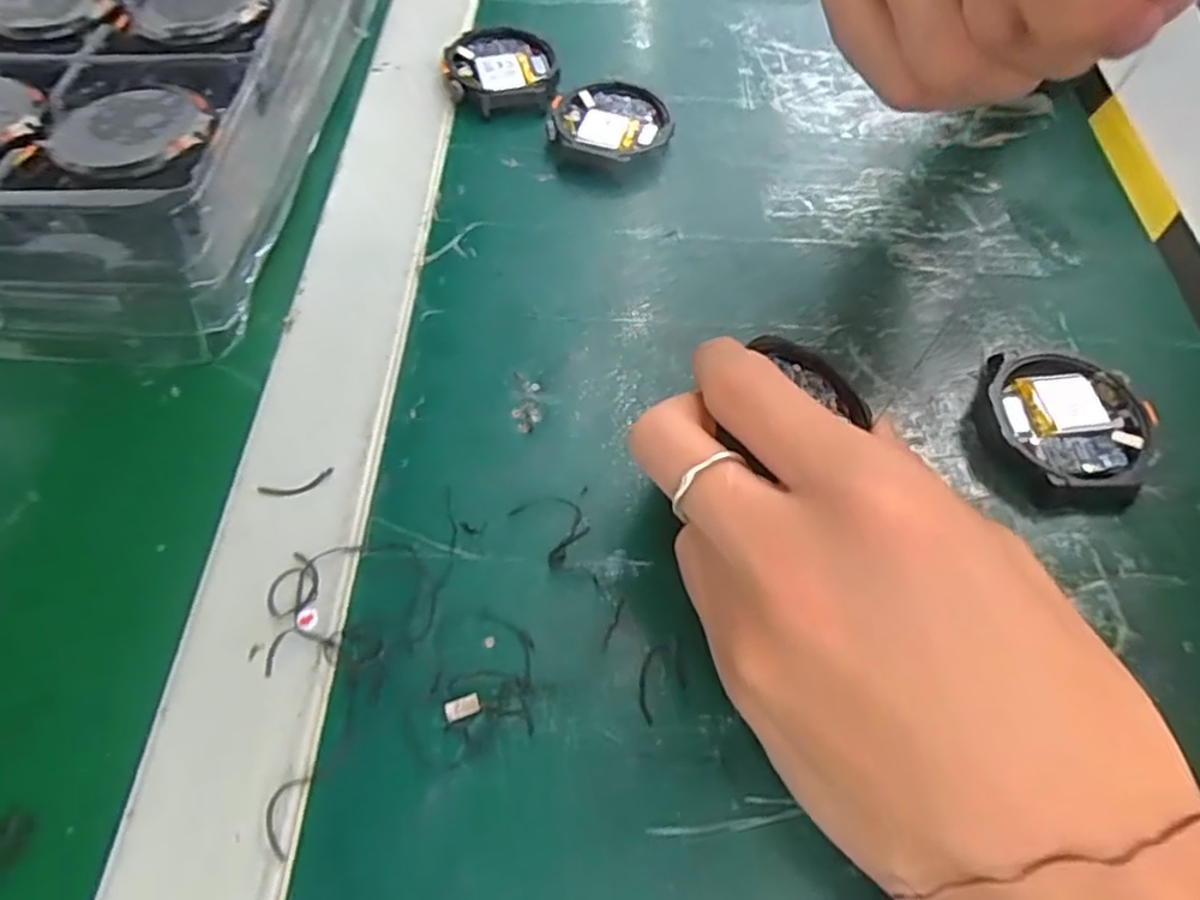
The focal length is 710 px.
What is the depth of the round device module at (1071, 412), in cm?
22.3
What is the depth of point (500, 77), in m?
0.301
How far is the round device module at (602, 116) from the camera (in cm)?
29.1
